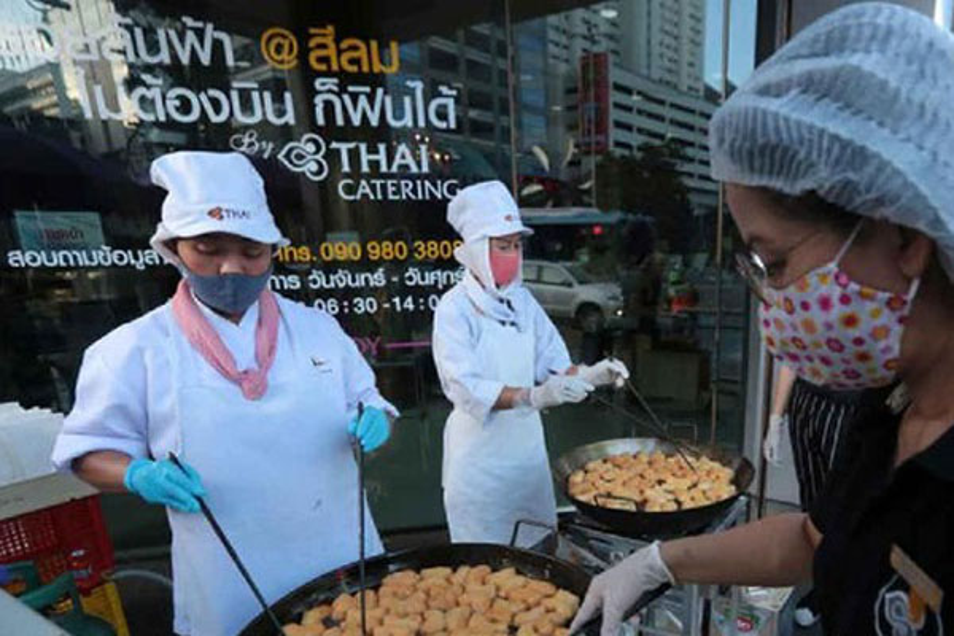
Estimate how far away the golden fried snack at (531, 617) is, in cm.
147.0
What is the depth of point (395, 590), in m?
1.591
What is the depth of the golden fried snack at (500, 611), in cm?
150.2
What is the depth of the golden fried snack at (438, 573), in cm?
167.0
